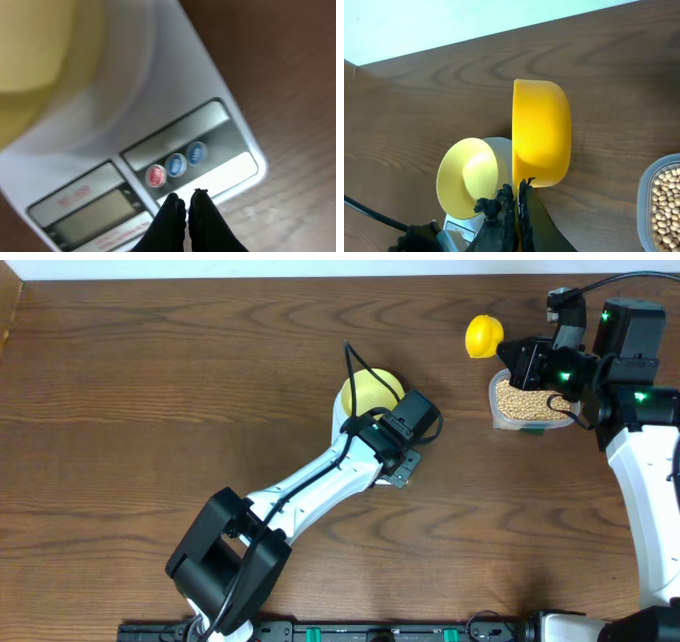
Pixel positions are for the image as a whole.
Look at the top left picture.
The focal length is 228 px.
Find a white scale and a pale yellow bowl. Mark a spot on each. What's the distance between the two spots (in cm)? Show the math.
White scale: pixel (193, 83), depth ≈ 12.5 cm
Pale yellow bowl: pixel (10, 63), depth ≈ 10.1 cm
Offset in the image plane ≈ 8.3 cm
Depth offset = 12.5 - 10.1 = 2.4 cm
Distance = sqrt(offset in the image plane^2 + depth offset^2) = sqrt(8.3^2 + 2.4^2) = 8.6 cm
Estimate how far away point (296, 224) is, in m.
0.158
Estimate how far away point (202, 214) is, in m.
0.072
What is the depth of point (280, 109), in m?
0.147
